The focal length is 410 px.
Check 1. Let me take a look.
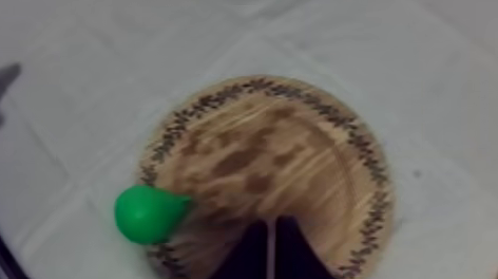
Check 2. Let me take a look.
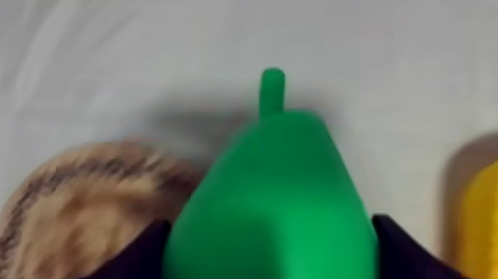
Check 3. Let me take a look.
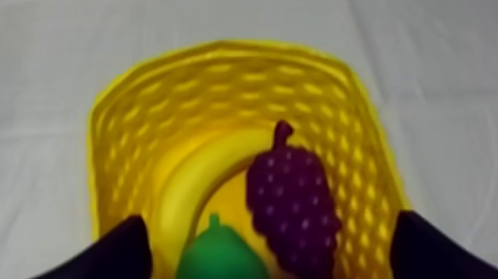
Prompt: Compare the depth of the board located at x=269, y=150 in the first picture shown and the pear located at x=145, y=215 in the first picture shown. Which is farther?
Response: The board.

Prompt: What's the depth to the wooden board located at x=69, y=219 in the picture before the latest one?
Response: ~0.365m.

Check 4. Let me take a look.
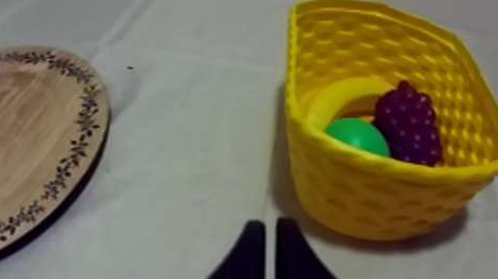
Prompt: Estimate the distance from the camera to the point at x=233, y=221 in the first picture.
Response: ~0.472m.

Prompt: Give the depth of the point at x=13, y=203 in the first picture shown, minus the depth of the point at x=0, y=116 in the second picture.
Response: 0.104m.

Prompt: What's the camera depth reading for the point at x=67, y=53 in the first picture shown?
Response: ~0.568m.

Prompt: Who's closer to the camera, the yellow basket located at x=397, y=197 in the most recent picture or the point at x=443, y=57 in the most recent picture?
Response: The yellow basket located at x=397, y=197 in the most recent picture.

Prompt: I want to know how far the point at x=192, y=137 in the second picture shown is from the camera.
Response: ~0.376m.

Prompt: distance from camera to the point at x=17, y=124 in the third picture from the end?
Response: ~0.384m.

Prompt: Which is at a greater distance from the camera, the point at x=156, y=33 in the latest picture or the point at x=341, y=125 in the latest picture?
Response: The point at x=156, y=33 in the latest picture.

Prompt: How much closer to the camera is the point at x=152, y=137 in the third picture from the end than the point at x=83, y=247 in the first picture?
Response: 0.092m.

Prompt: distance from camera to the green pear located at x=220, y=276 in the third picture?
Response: ~0.241m.

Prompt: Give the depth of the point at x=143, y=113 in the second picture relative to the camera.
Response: ~0.381m.

